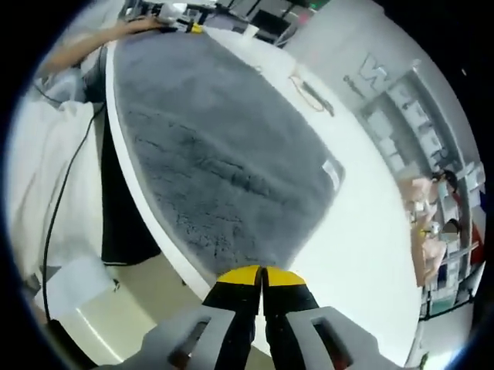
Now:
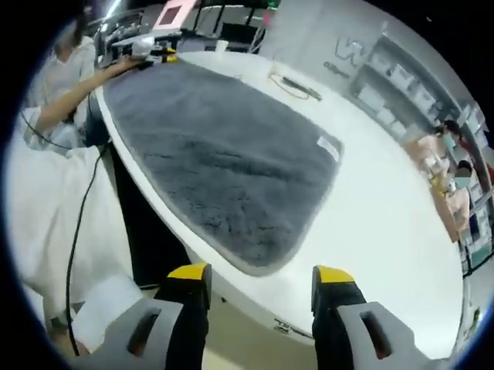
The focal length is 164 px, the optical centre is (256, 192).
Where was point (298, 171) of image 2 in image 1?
[296, 196]
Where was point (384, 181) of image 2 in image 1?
[372, 217]
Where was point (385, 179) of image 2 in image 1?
[373, 216]
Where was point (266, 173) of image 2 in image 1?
[264, 193]
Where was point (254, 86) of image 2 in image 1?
[272, 84]
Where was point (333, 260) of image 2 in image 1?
hidden
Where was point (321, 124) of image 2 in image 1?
[328, 143]
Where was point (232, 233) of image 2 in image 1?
[217, 259]
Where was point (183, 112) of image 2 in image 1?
[190, 96]
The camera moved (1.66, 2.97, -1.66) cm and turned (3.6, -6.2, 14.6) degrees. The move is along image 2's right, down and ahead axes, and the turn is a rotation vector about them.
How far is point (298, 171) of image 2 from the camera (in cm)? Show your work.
In image 1: (296, 196)
Lens distortion: small
Corrected for the turn = (296, 196) rotated by (-3.6, 6.2, -14.6) degrees = (316, 194)
Shift in y = 194 - 171 = 23 px
Pixels from centre = 194 - 192 = 2 px
Depth = (focal length * move down - pixels from centre * move ahead) / shift = (164 * 2.97 - 2 * (-1.66)) / 23 = (487.08 - (-3.32)) / 23 = 490.4 / 23 = 21.3 cm
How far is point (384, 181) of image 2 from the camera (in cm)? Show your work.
In image 1: (372, 217)
Lens distortion: too large to triangulate
Estimated depth ~ 30.7 cm
